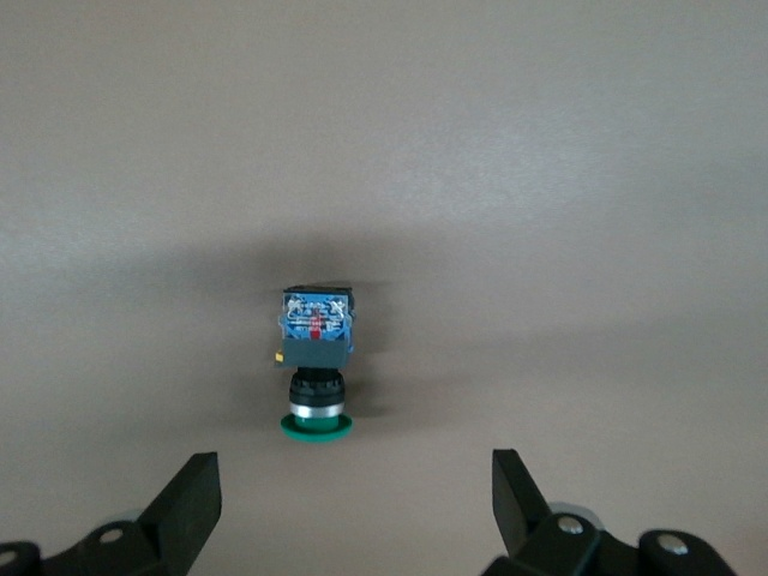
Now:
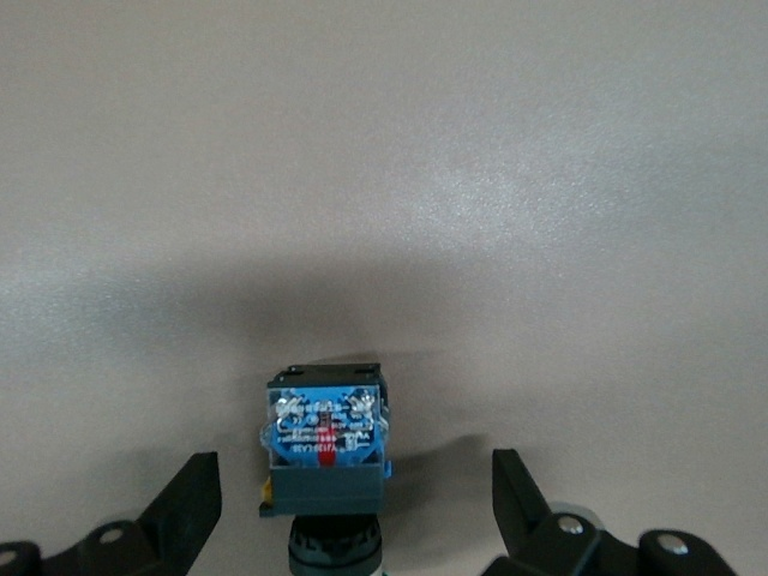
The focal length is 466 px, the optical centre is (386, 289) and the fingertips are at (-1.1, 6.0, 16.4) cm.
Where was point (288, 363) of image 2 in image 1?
[296, 283]
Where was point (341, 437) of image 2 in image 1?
[324, 323]
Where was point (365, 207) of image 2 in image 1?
[361, 192]
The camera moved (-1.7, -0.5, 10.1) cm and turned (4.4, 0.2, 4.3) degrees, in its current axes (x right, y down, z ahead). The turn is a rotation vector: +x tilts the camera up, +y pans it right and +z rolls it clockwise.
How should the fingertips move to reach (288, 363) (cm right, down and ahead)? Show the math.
In image 1: (296, 283)
Lens distortion: small
Corrected for the turn = (296, 283) rotated by (-4.4, -0.2, -4.3) degrees = (295, 326)
Disparity in y = 326 - 363 = -37 px
Pixels from centre = 326 - 289 = 37 px
Depth = (focal length * move down - pixels from centre * move ahead) / disparity = (466 * (-0.5) - 37 * 10.1) / (-37) = (-233 - 373.7) / (-37) = -606.7 / (-37) = 16.4 cm
Right of the camera = (x - centre x) * depth / focal length = (288 - 386) * 16.4 / 466 = -3.4 cm
Down from the camera = (y - centre y) * depth / focal length = (363 - 289) * 16.4 / 466 = 2.6 cm
Offset = (right, down, depth) - fingertips = (-3.4, 2.6, 16.4) - (-1.1, 6.0, 16.4) = (-2.3, -3.4, 0.0) cm
Is that point where the fingertips would close? no
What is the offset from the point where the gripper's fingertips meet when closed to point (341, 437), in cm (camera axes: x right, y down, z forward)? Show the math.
In image 1: (324, 323)
Lens distortion: small
Corrected for the turn = (324, 323) rotated by (-4.4, -0.2, -4.3) degrees = (326, 364)
Disparity in y = 364 - 437 = -73 px
Pixels from centre = 364 - 289 = 75 px
Depth = (focal length * move down - pixels from centre * move ahead) / disparity = (466 * (-0.5) - 75 * 10.1) / (-73) = (-233 - 757.5) / (-73) = -990.5 / (-73) = 13.6 cm
Right of the camera = (x - centre x) * depth / focal length = (341 - 386) * 13.6 / 466 = -1.3 cm
Down from the camera = (y - centre y) * depth / focal length = (437 - 289) * 13.6 / 466 = 4.3 cm
Offset = (right, down, depth) - fingertips = (-1.3, 4.3, 13.6) - (-1.1, 6.0, 16.4) = (-0.2, -1.7, -2.8) cm
Is that point where the fingertips would close? no
